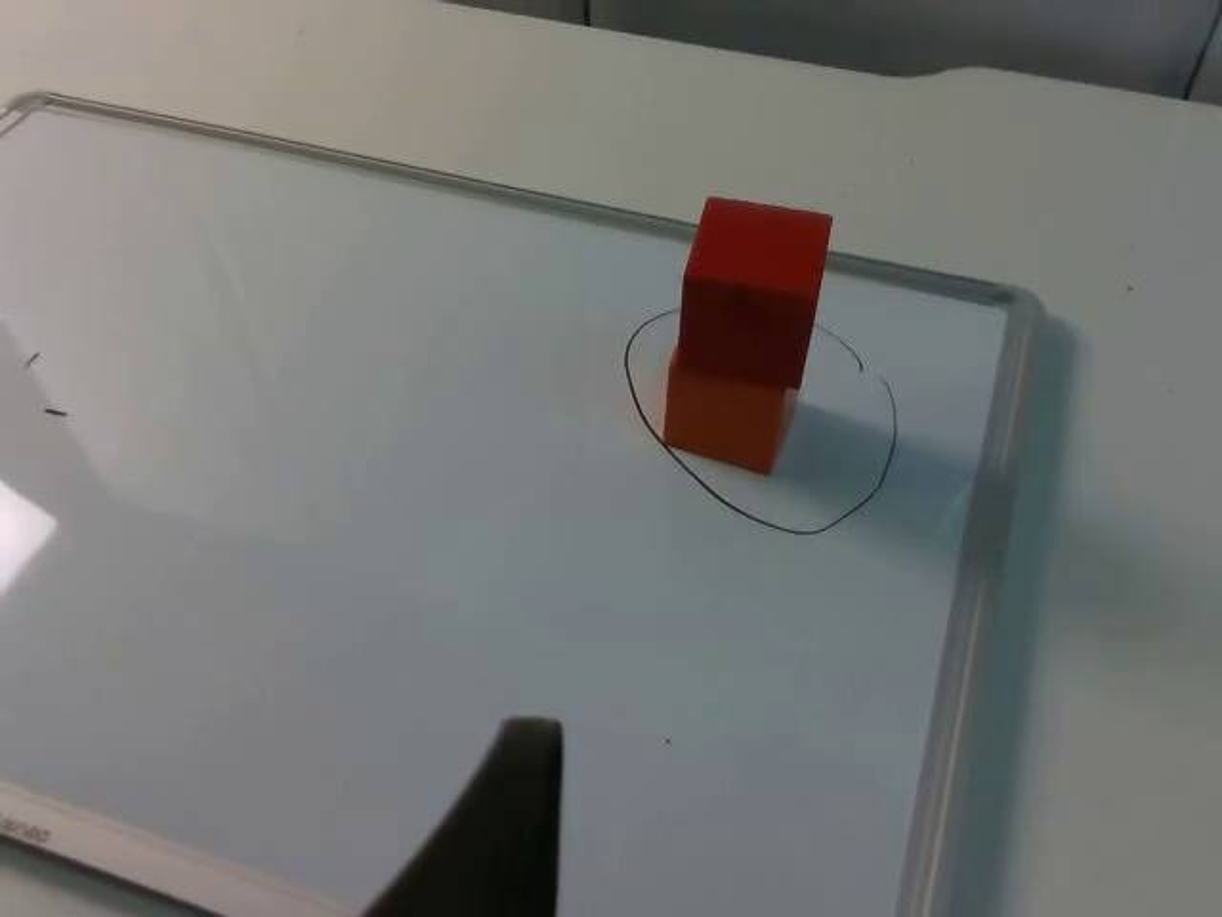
**Tell me how wide the red cube at (753, 277) is.**
4.9 cm.

**What's the depth to the red cube at (753, 277)?**
42.5 cm.

**Compute the depth of the whiteboard in camera coordinates.**
49.2 cm.

